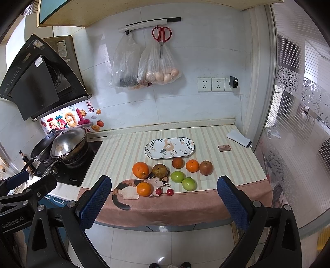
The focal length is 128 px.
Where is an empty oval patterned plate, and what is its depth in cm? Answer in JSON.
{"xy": [187, 151], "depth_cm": 67.7}
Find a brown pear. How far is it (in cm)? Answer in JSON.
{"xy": [159, 170], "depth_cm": 55.2}
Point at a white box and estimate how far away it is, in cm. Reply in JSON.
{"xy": [239, 138], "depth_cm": 69.0}
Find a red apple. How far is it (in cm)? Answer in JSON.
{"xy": [205, 168], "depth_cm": 53.1}
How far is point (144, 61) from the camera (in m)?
0.53
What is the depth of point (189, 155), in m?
0.67
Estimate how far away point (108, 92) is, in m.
0.72
